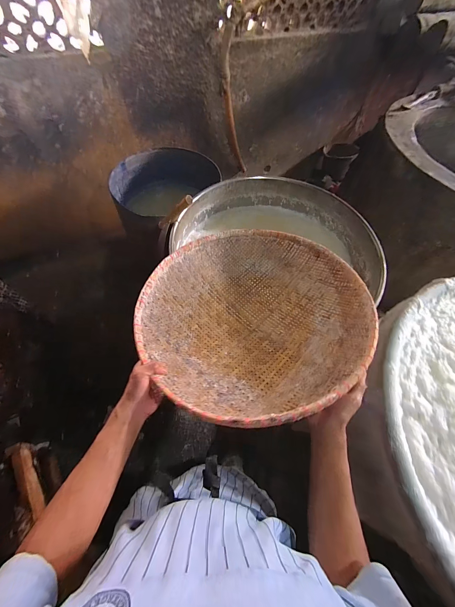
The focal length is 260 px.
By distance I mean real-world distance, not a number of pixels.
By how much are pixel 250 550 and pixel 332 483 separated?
220mm

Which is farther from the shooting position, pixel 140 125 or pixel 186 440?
pixel 140 125

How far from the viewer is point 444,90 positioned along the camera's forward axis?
1.456m

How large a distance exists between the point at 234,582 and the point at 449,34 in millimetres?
2427

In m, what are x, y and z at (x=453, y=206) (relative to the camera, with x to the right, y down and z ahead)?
(0.977, -0.421, 1.117)

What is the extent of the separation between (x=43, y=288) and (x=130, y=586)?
1.980m

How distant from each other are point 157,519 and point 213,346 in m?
0.334

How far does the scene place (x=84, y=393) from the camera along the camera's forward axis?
146.7 cm

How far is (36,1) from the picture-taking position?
105.9 cm

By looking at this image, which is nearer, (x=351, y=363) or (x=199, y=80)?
(x=351, y=363)

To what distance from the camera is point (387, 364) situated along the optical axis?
0.598 m

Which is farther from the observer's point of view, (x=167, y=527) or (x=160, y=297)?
(x=160, y=297)

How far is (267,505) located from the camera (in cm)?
54.8

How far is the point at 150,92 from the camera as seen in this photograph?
1.433 m

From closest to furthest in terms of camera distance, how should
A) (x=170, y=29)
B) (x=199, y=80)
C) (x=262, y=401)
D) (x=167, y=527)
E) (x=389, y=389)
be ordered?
(x=167, y=527) → (x=262, y=401) → (x=389, y=389) → (x=170, y=29) → (x=199, y=80)

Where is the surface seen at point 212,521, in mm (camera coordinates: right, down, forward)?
(-19, 276, 328)

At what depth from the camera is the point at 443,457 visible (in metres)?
0.523

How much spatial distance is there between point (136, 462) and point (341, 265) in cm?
124.7

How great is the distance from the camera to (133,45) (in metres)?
1.259

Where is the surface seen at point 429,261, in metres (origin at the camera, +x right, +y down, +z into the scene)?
(0.972, -0.202, 1.240)

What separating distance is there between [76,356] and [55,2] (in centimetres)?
160.7

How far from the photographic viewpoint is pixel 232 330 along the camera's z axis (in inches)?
25.97

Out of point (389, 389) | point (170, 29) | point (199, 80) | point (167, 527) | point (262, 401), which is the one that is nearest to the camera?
point (167, 527)
